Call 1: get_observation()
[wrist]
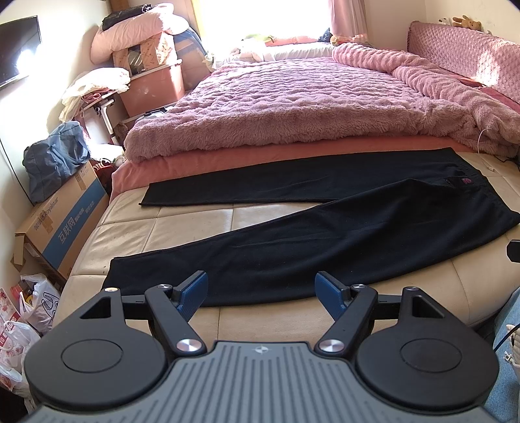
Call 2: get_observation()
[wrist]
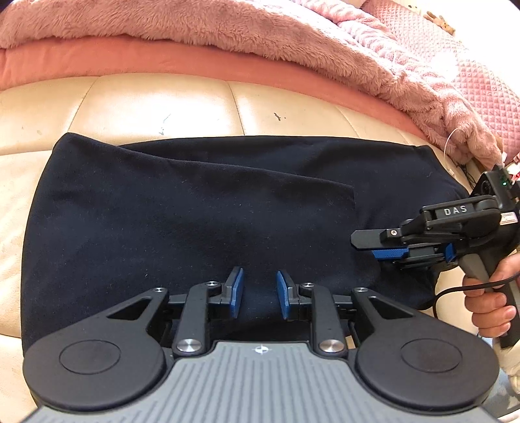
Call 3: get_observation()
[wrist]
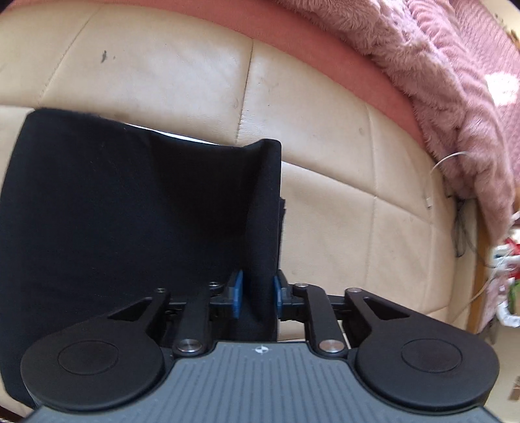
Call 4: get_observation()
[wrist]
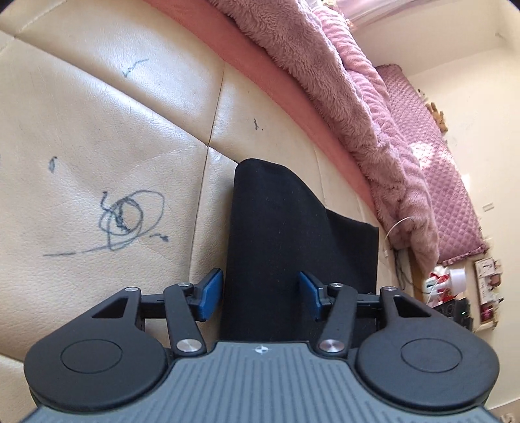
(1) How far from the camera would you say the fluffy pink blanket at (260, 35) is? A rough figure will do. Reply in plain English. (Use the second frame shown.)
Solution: Relative to the camera, the fluffy pink blanket at (260, 35) sits at a depth of 33 cm.
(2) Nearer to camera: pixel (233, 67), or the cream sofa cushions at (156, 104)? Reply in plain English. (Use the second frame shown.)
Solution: In the depth comparison of pixel (233, 67) and the cream sofa cushions at (156, 104), the closer one is the cream sofa cushions at (156, 104).
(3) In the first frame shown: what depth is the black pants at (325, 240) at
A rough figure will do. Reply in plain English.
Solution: In camera coordinates, the black pants at (325, 240) have a depth of 41 cm.
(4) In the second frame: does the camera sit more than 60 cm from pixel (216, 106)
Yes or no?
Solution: No
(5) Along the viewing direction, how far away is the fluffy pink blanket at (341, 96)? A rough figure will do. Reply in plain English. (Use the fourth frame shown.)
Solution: The camera depth at the fluffy pink blanket at (341, 96) is 42 cm.
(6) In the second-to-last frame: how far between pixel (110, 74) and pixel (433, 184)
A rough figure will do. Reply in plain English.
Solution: As the crow flies, pixel (110, 74) to pixel (433, 184) is 54 cm.
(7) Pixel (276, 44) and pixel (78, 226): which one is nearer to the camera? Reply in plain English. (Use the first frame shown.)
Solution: The nearer to the camera, of pixel (276, 44) and pixel (78, 226), is pixel (78, 226).
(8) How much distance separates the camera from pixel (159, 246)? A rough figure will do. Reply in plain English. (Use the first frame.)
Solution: Pixel (159, 246) lies at roughly 47 cm from the camera.
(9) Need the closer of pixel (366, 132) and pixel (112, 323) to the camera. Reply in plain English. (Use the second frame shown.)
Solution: The nearer to the camera, of pixel (366, 132) and pixel (112, 323), is pixel (112, 323).
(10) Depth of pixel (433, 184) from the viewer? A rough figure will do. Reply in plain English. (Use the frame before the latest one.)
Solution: The camera is separated from pixel (433, 184) by 40 cm.
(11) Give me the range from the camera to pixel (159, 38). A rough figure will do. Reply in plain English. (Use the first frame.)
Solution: Relative to the camera, pixel (159, 38) sits at a depth of 136 cm.
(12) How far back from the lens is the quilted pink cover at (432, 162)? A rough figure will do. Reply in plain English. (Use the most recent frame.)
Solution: The distance from the camera to the quilted pink cover at (432, 162) comes out to 139 cm.
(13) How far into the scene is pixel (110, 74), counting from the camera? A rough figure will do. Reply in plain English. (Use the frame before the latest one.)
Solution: Seen from the camera, pixel (110, 74) lies at a depth of 15 cm.
